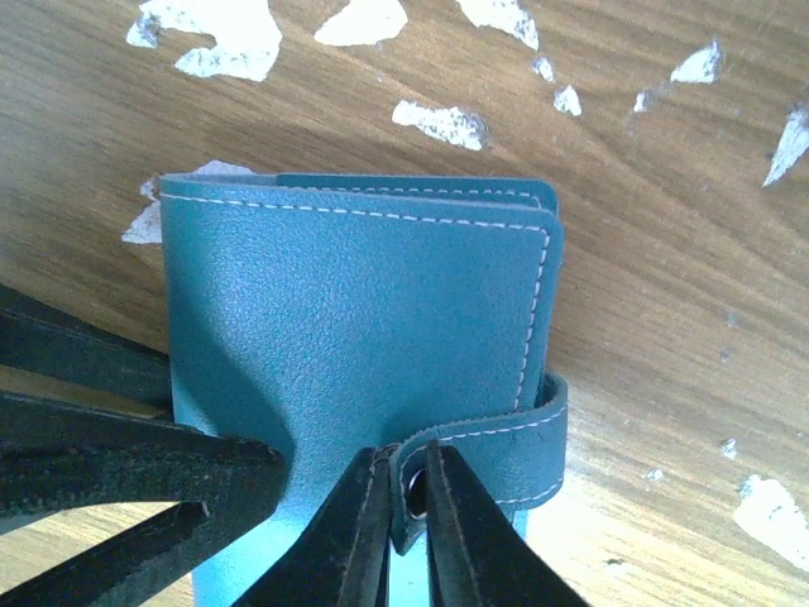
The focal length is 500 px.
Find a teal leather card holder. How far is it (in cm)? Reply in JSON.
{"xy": [352, 312], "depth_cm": 9.1}
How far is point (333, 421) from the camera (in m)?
0.10
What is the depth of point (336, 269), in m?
0.09
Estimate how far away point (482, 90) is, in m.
0.10
